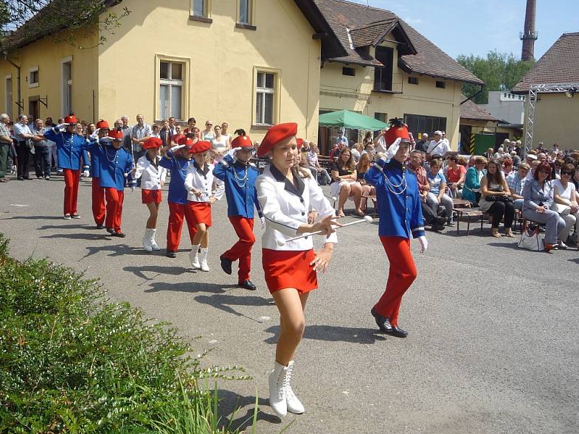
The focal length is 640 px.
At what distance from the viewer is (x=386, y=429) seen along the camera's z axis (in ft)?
14.9

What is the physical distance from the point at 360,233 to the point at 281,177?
8.79 metres

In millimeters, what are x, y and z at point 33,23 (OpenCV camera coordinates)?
(-3998, -3030, 10034)

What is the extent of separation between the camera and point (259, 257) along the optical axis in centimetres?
1068

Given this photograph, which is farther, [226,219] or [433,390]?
[226,219]

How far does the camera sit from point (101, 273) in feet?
29.7

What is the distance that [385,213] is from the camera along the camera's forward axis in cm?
681

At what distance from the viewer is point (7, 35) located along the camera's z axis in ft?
35.3

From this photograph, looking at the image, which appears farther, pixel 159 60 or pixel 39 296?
pixel 159 60

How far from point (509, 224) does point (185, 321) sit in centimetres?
950

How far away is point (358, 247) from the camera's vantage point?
11.9 m

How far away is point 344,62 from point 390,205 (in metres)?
25.2

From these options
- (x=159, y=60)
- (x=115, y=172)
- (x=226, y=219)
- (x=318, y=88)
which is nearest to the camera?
(x=115, y=172)

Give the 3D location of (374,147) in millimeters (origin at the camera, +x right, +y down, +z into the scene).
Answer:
(2866, -2343, 21709)

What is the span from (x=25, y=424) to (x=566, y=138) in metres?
38.3

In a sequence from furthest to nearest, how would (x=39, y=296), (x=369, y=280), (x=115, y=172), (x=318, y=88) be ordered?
(x=318, y=88)
(x=115, y=172)
(x=369, y=280)
(x=39, y=296)

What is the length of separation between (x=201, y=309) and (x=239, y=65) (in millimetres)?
18773

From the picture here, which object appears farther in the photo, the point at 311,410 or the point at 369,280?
the point at 369,280

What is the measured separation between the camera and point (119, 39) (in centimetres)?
2198

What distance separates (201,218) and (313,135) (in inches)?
740

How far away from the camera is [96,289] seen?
6.16 m

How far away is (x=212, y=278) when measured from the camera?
9115mm

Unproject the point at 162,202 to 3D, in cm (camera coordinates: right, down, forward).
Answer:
(-335, -39, 1694)
